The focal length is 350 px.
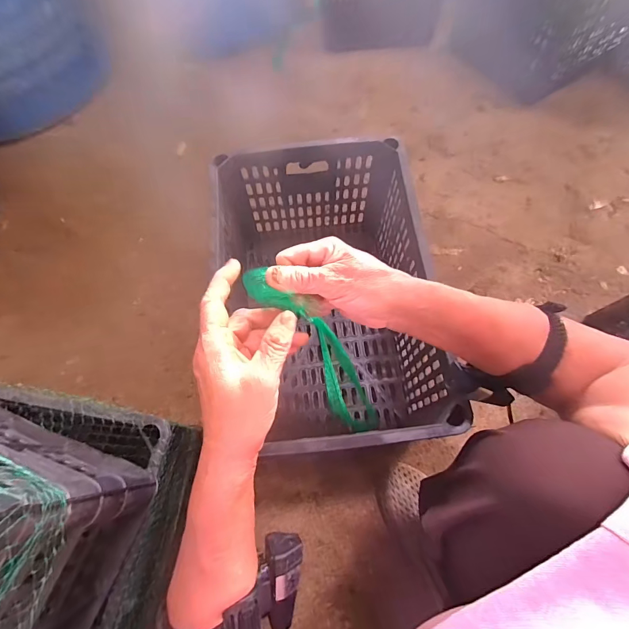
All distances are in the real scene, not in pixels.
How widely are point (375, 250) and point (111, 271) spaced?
0.554 meters

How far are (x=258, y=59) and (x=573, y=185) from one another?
2.607ft

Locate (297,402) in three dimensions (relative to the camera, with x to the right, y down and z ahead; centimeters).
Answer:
(-2.9, 15.0, 59.0)

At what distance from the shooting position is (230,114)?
33.52 inches

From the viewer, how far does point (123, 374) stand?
0.655 m

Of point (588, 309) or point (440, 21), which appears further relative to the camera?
point (440, 21)

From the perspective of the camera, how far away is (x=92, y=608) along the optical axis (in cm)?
31.2

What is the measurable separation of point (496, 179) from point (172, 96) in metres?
0.795

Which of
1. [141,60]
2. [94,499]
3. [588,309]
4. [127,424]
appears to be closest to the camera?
[94,499]

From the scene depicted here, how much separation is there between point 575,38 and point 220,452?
3.247 ft

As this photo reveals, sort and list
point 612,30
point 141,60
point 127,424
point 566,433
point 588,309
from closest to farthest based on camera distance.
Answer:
point 566,433 → point 127,424 → point 588,309 → point 612,30 → point 141,60

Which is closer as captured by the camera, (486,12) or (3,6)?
(3,6)

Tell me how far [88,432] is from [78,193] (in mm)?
632

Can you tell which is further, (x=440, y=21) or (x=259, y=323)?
(x=440, y=21)

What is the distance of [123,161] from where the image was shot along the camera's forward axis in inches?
31.95

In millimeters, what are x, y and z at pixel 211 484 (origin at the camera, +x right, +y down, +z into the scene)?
(-71, 118, 240)

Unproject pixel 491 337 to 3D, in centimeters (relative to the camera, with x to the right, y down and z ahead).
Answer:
(15.4, 2.0, 30.2)

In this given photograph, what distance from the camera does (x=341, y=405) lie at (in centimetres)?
57.8

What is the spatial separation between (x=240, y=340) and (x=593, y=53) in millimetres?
1011

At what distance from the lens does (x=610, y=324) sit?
0.575m

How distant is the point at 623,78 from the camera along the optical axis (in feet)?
2.495

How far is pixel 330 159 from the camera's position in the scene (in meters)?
0.557

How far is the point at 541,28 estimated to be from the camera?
0.721 meters
